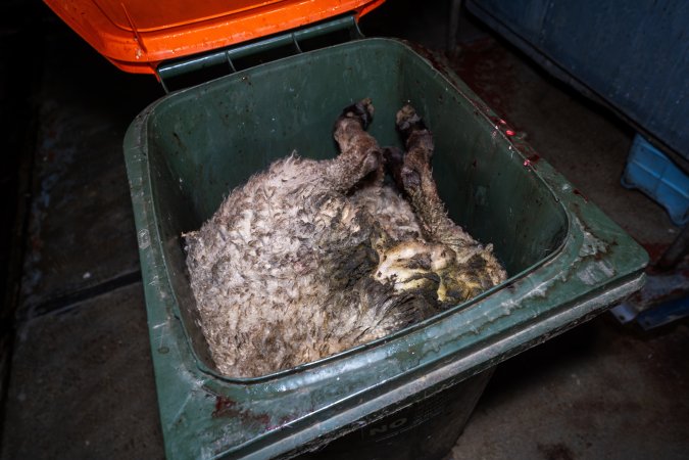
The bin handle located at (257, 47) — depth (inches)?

About 38.5 in.

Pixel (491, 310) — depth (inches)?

About 26.8 in.

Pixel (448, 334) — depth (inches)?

About 26.2 in.

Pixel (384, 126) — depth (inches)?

About 44.5 in.

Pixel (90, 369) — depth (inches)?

About 50.5 in.

